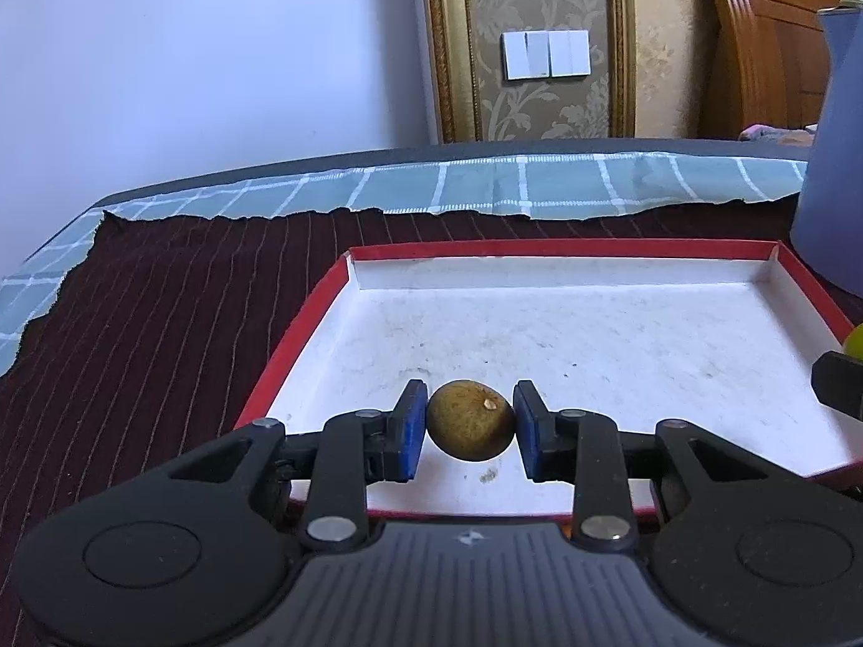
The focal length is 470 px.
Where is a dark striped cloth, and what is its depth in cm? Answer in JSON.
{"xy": [154, 344], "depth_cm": 29.8}
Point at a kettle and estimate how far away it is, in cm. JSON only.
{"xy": [853, 234], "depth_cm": 27.1}
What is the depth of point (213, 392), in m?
0.255
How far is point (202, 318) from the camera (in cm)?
32.1
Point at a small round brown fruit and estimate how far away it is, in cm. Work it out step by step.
Pixel: (468, 420)
Edge pixels: (429, 401), (510, 442)
Size in the image = √((510 − 429)² + (442 − 401)²) = 91 px
Real size ≈ 2.7 cm
Depth = focal length × real size / size in the image = 470 × 2.7 / 91 = 13.9 cm
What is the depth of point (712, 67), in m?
0.908
